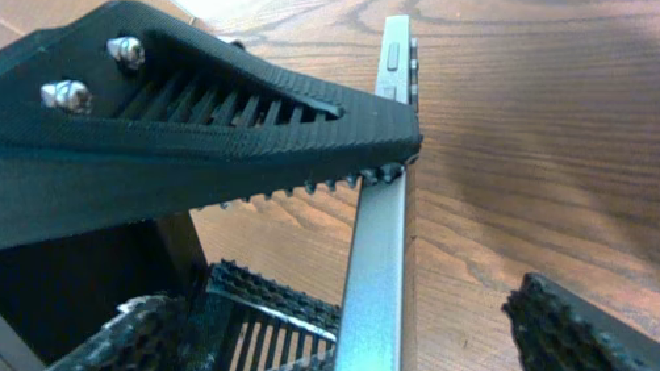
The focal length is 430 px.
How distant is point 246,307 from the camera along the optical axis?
5.99 inches

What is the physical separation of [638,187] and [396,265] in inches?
8.93

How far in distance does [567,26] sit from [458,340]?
0.229 meters

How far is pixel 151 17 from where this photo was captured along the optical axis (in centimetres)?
9.3

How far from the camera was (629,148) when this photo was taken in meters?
0.239

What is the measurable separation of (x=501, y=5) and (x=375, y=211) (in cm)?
34.2

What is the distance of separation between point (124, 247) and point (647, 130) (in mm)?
268

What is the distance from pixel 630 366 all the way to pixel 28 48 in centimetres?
10.7

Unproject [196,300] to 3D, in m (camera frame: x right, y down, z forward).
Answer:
(-0.048, 0.041, 0.154)

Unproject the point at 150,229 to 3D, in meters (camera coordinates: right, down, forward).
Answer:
(-0.053, 0.013, 0.127)

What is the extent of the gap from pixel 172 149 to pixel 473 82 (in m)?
0.311

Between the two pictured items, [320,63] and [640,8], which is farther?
[320,63]

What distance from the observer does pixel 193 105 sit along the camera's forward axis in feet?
0.283

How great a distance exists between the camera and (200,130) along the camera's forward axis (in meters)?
0.066

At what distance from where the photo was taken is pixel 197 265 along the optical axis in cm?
15.7

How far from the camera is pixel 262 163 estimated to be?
0.068 meters

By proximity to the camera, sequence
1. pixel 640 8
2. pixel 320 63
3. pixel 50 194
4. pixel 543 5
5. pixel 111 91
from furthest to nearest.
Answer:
pixel 320 63
pixel 543 5
pixel 640 8
pixel 111 91
pixel 50 194

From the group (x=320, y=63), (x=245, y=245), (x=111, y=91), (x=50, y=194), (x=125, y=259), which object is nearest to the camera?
(x=50, y=194)

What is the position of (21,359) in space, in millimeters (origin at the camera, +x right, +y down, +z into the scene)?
(-61, 34, 85)

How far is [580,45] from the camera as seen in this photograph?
28.5cm

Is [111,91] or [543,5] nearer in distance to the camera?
[111,91]

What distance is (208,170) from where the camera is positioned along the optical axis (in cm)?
6.6

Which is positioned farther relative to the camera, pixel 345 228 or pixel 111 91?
pixel 345 228
